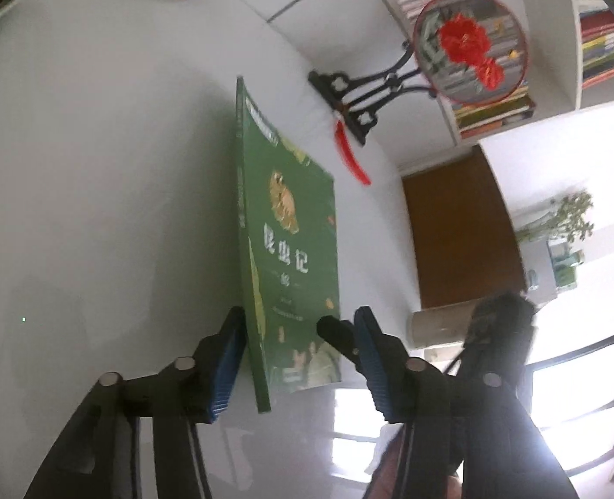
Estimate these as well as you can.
Prompt: Tell me which of the point at (297, 461) and the point at (146, 439) sits nearer to the lens.
Response: point at (146, 439)

Prompt: Distance of the point at (429, 199) relative to the point at (288, 351), in cm? Just the number.
Response: 56.8

Prompt: Which is at a greater distance from the camera, the point at (288, 351) or the point at (383, 40)?
Response: point at (383, 40)

Prompt: Taking depth into account, what's the distance between the point at (297, 461) and the point at (323, 118), in cm? Just the number.
Response: 40.0

